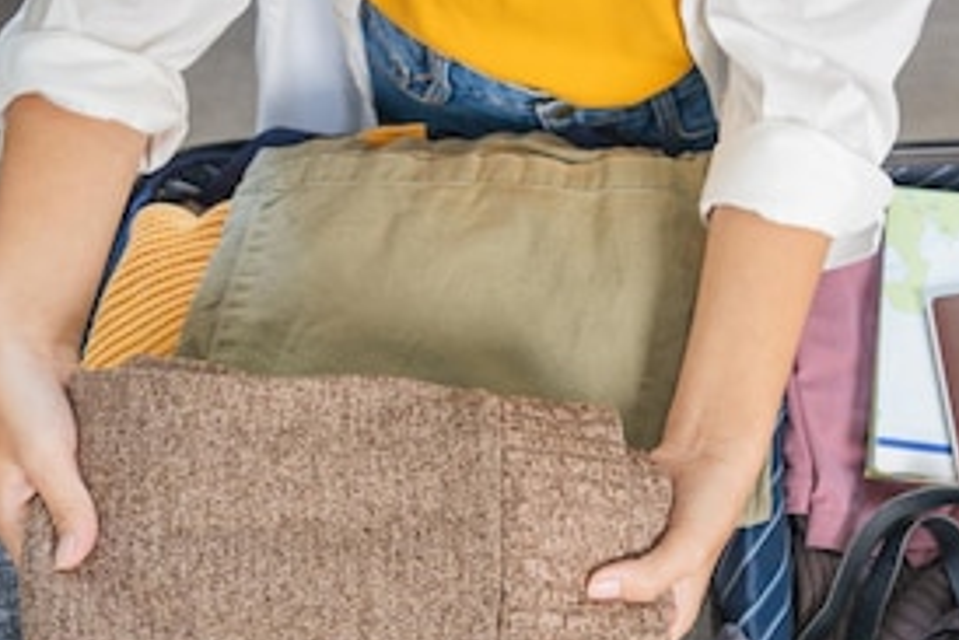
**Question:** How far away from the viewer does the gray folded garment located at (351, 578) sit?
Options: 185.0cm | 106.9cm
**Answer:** 106.9cm

